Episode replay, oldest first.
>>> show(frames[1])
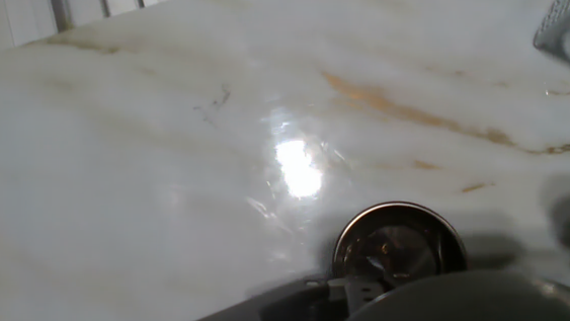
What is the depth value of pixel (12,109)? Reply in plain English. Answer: Pixel (12,109) lies at roughly 241 mm from the camera.
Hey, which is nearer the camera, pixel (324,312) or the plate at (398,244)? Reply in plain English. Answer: Of pixel (324,312) and the plate at (398,244), the one in front from the camera's view is pixel (324,312).
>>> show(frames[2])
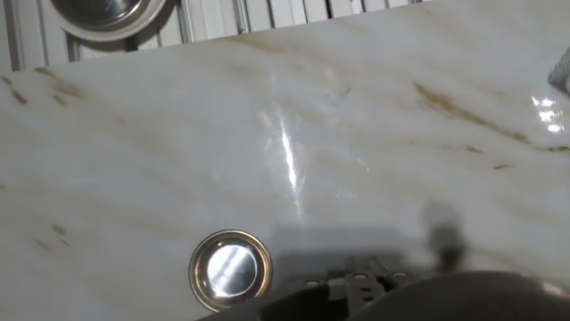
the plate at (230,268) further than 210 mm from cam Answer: Yes
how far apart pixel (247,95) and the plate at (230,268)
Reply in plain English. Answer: The distance from pixel (247,95) to the plate at (230,268) is 133 mm.
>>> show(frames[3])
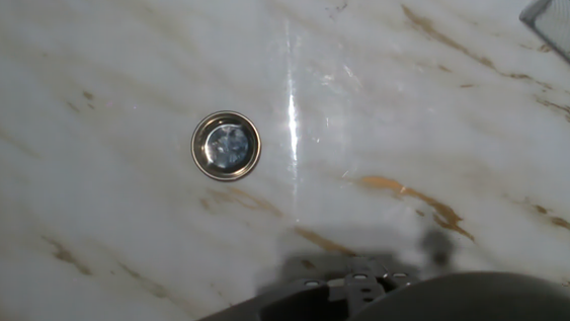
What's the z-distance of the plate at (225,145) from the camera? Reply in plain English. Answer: From the lens, the plate at (225,145) is about 410 mm away.
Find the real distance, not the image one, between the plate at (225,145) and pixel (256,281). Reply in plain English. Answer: The real-world distance between the plate at (225,145) and pixel (256,281) is approximately 124 mm.
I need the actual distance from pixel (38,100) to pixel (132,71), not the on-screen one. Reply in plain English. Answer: The distance from pixel (38,100) to pixel (132,71) is 89 mm.
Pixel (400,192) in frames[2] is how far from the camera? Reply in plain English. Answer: Pixel (400,192) in frames[2] sits 350 mm from the camera.
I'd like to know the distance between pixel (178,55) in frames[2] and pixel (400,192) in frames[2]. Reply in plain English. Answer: The actual distance between pixel (178,55) in frames[2] and pixel (400,192) in frames[2] is close to 203 mm.
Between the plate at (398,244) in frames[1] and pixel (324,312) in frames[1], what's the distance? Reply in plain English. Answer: The direct distance between the plate at (398,244) in frames[1] and pixel (324,312) in frames[1] works out to 85 mm.
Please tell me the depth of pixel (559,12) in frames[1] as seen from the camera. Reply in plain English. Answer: Along the camera's viewing axis, pixel (559,12) in frames[1] is 212 mm out.
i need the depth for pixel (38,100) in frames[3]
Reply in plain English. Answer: The depth of pixel (38,100) in frames[3] is 419 mm.
